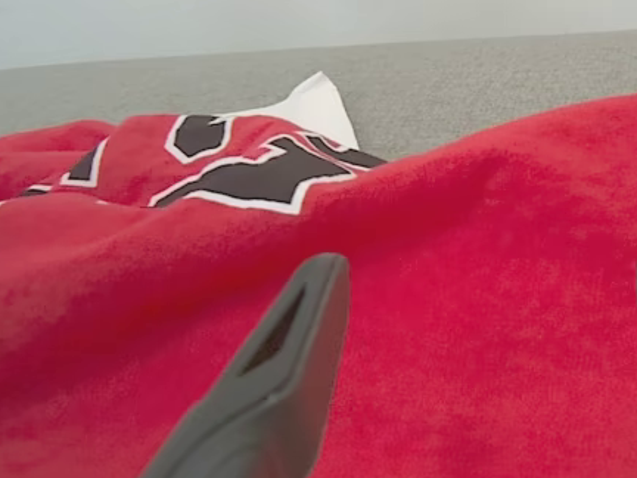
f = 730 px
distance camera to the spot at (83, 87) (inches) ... 19.8
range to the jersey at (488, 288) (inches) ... 7.4
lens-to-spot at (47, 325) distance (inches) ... 8.0
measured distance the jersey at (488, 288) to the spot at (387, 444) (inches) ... 1.9
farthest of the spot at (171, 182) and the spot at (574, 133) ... spot at (171, 182)
